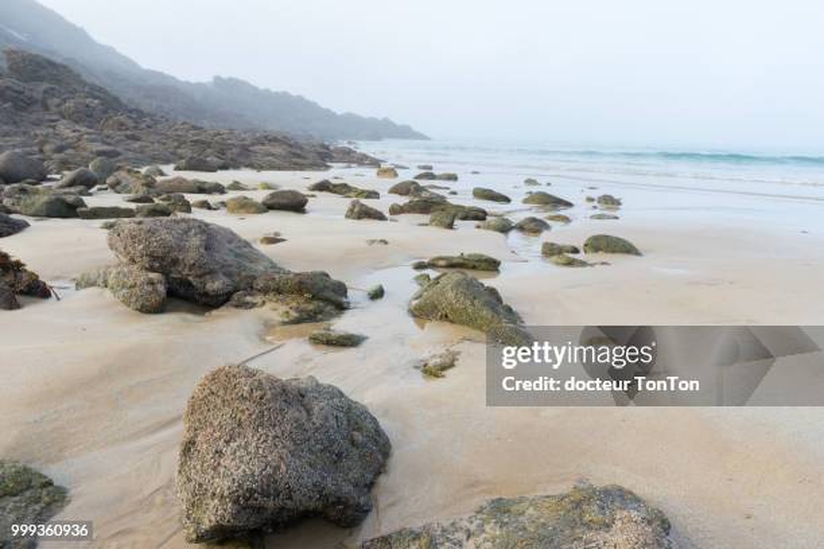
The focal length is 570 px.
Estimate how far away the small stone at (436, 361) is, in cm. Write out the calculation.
Opposite edges: (422, 373), (459, 352)
True size ≈ 29.9 cm
Size in the image = sqrt((459 - 422)^2 + (373 - 352)^2) = 43 px
Distance = focal length * true size / size in the image = 570 * 29.9 / 43 = 396.3 cm
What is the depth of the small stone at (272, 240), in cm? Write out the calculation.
Opposite edges: (259, 239), (286, 239)
True size ≈ 37.1 cm
Size in the image = 286 - 259 = 27 px
Distance = focal length * true size / size in the image = 570 * 37.1 / 27 = 783.2 cm
